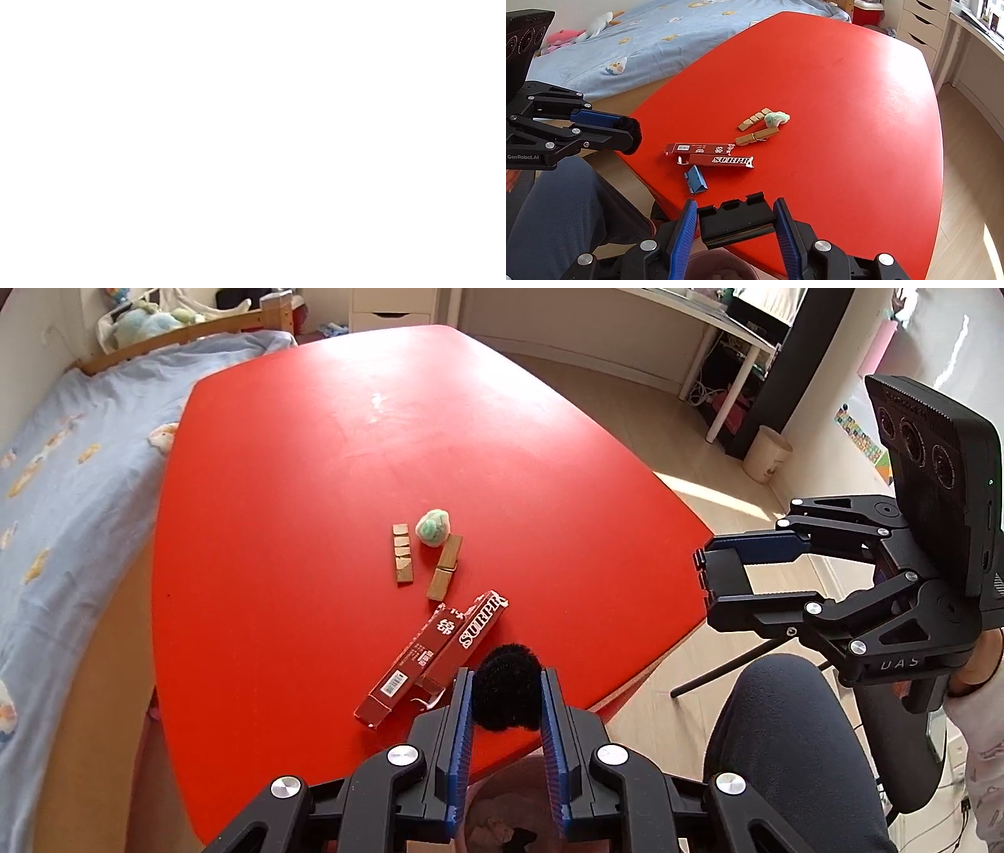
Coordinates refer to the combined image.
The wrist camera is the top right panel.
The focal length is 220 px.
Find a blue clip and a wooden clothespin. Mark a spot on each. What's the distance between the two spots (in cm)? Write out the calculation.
Blue clip: at (695, 183), depth ≈ 25.5 cm
Wooden clothespin: at (757, 137), depth ≈ 29.1 cm
Offset in the image plane ≈ 9.6 cm
Depth offset = 29.1 - 25.5 = 3.6 cm
Straight-line distance = √(offset in the image plane² + depth offset²) = √(9.6² + 3.6²) = 10.3 cm
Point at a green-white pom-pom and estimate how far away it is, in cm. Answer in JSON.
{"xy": [775, 119], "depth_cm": 29.6}
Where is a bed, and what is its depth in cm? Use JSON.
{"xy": [680, 23], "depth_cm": 89.2}
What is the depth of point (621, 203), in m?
0.403
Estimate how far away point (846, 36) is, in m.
0.493
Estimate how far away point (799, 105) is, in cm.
33.2
